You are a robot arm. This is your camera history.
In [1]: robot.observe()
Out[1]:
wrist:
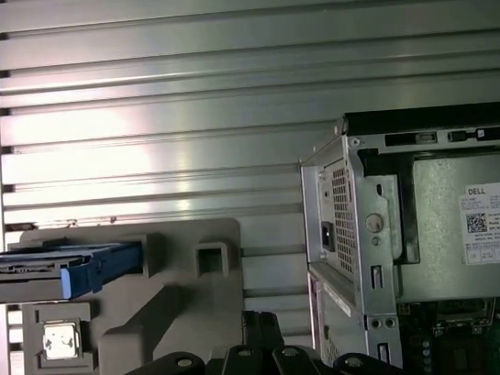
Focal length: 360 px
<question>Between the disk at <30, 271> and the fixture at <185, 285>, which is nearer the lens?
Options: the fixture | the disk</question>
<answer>the disk</answer>
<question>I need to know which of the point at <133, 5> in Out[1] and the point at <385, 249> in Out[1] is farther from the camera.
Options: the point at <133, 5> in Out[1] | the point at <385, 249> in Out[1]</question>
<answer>the point at <133, 5> in Out[1]</answer>
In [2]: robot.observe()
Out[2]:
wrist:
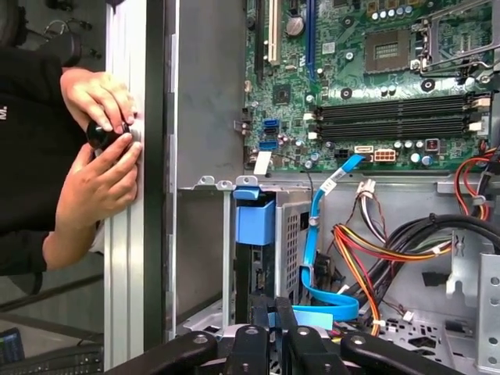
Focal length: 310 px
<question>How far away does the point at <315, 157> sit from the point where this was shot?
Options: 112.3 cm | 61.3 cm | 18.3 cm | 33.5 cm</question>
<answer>33.5 cm</answer>
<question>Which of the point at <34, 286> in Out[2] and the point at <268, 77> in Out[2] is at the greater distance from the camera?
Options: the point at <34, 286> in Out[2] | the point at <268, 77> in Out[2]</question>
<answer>the point at <34, 286> in Out[2]</answer>
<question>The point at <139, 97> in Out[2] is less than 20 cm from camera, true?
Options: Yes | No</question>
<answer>No</answer>
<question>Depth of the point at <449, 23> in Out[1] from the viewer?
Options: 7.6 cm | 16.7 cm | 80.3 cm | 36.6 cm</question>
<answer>36.6 cm</answer>
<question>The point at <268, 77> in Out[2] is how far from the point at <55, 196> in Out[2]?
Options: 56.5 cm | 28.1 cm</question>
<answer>56.5 cm</answer>
